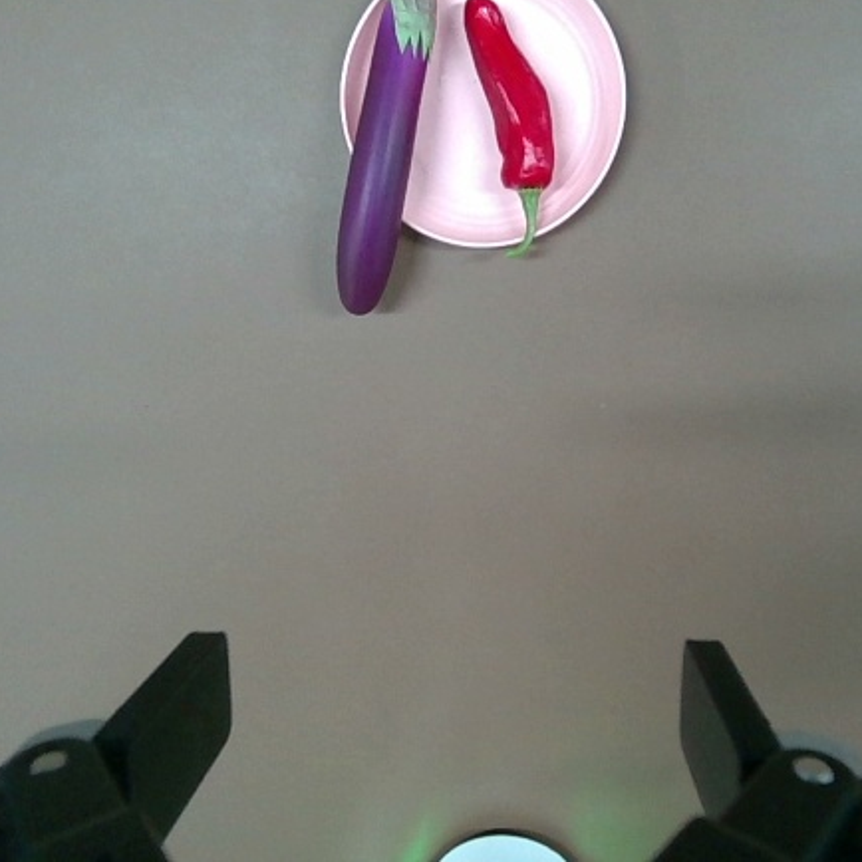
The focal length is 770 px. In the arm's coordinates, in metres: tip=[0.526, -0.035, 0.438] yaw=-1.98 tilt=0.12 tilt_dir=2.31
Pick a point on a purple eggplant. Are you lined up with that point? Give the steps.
Purple eggplant: at (408, 22)
Going straight down, the gripper lands at: (518, 363)
Gap right in the picture ≈ -0.067 m
Gap up in the picture ≈ 0.233 m
Picture right, in the arm's axes = (cos(yaw), sin(yaw)) = (cos(-1.98), sin(-1.98)) = (-0.398, -0.917)
Picture up, in the arm's axes = (-sin(yaw), cos(yaw)) = (0.917, -0.398)
Move = gap right × picture right + gap up × picture up = -0.067 × (-0.398, -0.917) + 0.233 × (0.917, -0.398) = (0.240, -0.031) m
Target = tip + move = (0.526, -0.035) + (0.240, -0.031) = (0.766, -0.066) m
Distance to move = √(0.240² + (-0.031)²) = 0.242 m
Lined up (within 0.02 m)? 0.242 ≥ 0.02, so no
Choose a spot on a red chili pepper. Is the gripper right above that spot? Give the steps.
Red chili pepper: at (513, 88)
Going straight down, the gripper lands at: (518, 363)
Gap right in the picture ≈ 0.000 m
Gap up in the picture ≈ 0.194 m
Picture right, in the arm's axes = (cos(yaw), sin(yaw)) = (cos(-1.98), sin(-1.98)) = (-0.398, -0.917)
Picture up, in the arm's axes = (-sin(yaw), cos(yaw)) = (0.917, -0.398)
Move = gap right × picture right + gap up × picture up = 0.000 × (-0.398, -0.917) + 0.194 × (0.917, -0.398) = (0.178, -0.077) m
Target = tip + move = (0.526, -0.035) + (0.178, -0.077) = (0.704, -0.112) m
Distance to move = √(0.178² + (-0.077)²) = 0.194 m
Lined up (within 0.02 m)? 0.194 ≥ 0.02, so no
